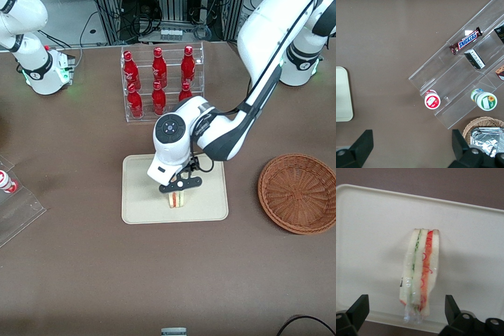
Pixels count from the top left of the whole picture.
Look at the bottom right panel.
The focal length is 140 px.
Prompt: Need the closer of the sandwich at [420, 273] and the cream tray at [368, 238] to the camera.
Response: the sandwich

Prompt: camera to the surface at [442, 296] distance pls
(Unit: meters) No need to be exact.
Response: 0.28 meters

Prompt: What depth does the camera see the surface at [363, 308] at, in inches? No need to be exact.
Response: 5 inches

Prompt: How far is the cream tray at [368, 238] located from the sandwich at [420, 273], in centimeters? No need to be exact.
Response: 13 centimeters

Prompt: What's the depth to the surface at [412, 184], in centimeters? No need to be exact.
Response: 24 centimeters

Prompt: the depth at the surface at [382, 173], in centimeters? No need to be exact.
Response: 24 centimeters

